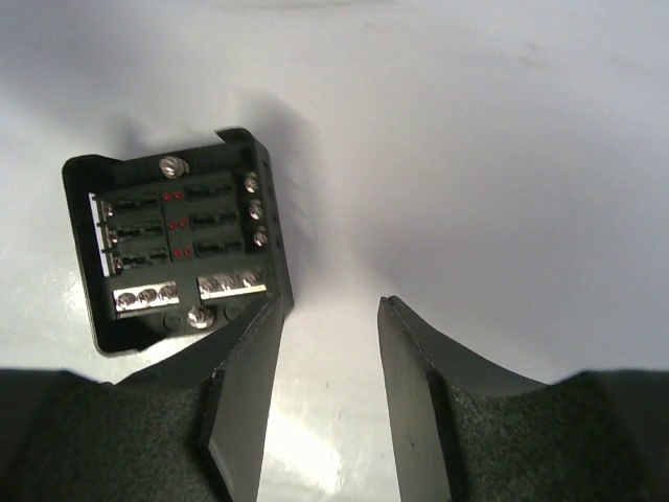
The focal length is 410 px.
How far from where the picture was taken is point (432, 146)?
7.79 inches

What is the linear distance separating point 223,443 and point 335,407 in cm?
15.0

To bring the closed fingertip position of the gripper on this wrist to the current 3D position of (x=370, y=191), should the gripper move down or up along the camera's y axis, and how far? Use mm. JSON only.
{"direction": "up", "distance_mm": 48}

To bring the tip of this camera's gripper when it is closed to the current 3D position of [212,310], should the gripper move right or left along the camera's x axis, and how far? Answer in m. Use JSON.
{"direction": "left", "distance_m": 0.050}

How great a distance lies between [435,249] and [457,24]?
107mm

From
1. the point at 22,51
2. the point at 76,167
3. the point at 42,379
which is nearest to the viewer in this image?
the point at 42,379

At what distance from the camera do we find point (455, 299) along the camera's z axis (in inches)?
7.95

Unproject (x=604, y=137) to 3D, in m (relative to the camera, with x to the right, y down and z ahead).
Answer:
(0.126, -0.055, 0.192)

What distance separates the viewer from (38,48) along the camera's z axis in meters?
0.21

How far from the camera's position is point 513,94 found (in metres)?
0.19

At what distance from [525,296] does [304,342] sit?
11.1 centimetres

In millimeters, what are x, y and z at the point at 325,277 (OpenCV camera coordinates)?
(-6, 12, 205)

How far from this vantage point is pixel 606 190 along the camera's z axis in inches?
7.63

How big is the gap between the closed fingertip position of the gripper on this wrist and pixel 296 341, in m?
0.07

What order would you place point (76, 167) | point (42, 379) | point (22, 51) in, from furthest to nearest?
point (22, 51)
point (76, 167)
point (42, 379)

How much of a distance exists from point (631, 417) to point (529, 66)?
0.664ft

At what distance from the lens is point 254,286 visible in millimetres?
183

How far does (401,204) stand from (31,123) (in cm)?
19.5

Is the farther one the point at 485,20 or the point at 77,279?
the point at 77,279

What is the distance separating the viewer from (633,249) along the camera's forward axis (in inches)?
7.67

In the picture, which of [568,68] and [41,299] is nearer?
[568,68]

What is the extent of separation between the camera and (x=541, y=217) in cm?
19.7

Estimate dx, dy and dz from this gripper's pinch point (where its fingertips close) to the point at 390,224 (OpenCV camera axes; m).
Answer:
(0.031, -0.032, 0.053)

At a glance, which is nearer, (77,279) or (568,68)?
(568,68)

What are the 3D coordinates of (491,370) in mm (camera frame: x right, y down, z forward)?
(30, 23, 80)

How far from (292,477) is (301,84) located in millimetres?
201

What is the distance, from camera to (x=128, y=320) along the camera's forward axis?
185mm
